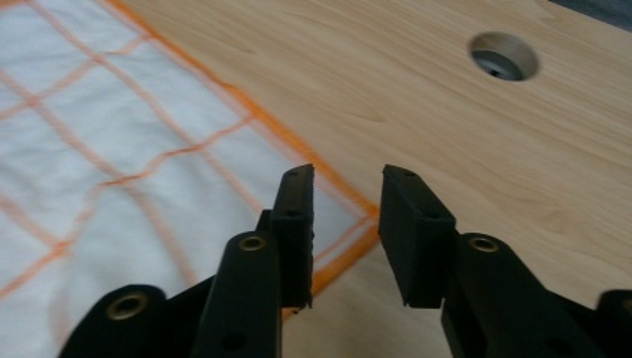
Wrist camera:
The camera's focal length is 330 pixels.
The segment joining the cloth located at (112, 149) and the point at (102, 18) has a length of 0.115 metres.
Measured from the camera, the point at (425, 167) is 0.180 metres away.
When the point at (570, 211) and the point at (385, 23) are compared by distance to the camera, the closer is the point at (570, 211).
